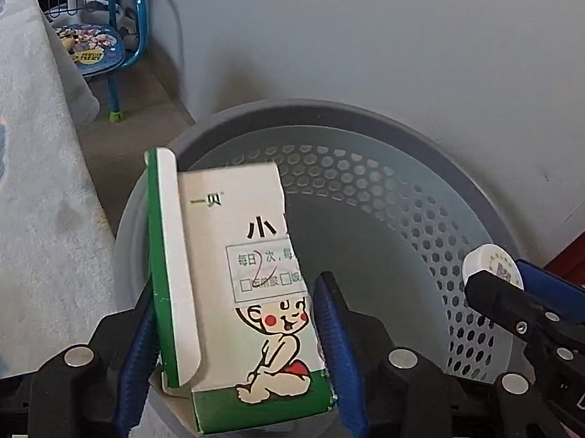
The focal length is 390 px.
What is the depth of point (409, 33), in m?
0.337
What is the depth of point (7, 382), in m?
0.070
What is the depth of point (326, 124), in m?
0.287
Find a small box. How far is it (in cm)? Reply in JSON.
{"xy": [231, 299], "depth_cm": 10.7}
